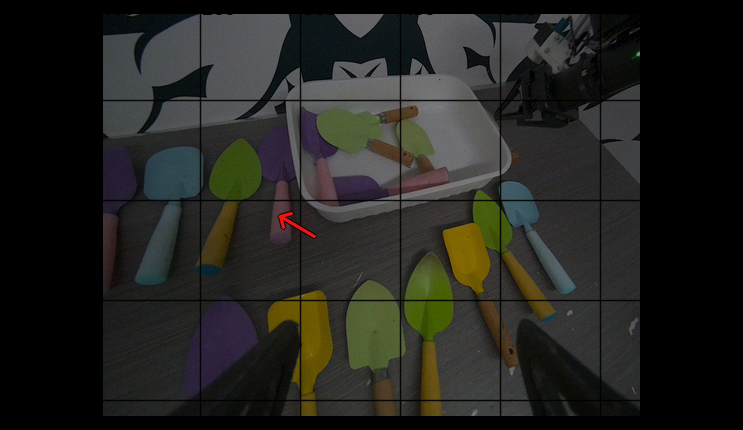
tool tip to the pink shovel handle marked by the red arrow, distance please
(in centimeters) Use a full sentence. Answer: From the fingertips, the distance to the pink shovel handle marked by the red arrow comes to 28.5 cm.
